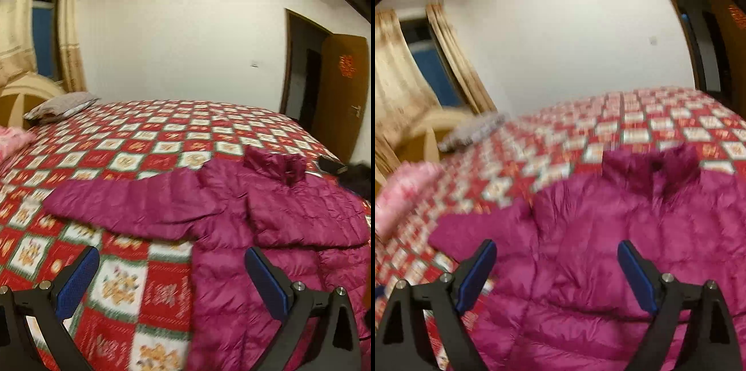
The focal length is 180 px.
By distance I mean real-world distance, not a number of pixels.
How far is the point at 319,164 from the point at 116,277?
0.67 meters

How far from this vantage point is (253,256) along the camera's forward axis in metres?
0.10

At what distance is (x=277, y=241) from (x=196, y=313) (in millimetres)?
157

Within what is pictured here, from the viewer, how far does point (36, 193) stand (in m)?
0.32

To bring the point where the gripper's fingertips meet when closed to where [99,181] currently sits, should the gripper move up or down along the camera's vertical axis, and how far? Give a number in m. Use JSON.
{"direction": "up", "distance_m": 0.054}

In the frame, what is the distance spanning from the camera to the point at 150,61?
5.238 ft

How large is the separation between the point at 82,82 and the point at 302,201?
6.491 ft

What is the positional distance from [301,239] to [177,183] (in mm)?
235

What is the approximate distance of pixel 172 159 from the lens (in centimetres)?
45.2

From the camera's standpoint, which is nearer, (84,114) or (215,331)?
(215,331)

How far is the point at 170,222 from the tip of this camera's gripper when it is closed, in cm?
13.1

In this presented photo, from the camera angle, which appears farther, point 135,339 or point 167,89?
point 167,89

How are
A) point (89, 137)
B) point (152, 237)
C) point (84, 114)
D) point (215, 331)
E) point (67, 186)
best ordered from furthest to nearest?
point (84, 114), point (89, 137), point (67, 186), point (152, 237), point (215, 331)

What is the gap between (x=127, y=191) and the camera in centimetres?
32.7

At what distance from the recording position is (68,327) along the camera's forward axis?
125 mm

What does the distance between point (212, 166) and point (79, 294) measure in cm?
32.3

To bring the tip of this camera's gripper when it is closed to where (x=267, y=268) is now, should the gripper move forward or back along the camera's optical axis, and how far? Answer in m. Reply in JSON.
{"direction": "back", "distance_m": 0.047}

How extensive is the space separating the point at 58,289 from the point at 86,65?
2.12 meters

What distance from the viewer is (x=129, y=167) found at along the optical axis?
424mm

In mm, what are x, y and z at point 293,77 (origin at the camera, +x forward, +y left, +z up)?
(2818, -2427, 2422)

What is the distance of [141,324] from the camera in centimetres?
15.2

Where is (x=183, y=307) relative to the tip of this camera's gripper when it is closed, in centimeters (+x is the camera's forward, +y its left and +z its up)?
(4.7, -1.1, -10.1)

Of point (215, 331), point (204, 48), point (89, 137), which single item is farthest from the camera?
point (204, 48)

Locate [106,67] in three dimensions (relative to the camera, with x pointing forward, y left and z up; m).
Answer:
(1.550, 0.868, 1.390)

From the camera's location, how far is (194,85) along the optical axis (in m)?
1.81

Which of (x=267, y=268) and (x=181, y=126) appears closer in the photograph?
(x=267, y=268)

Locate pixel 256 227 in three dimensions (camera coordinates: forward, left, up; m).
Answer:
(0.250, -0.109, -0.062)
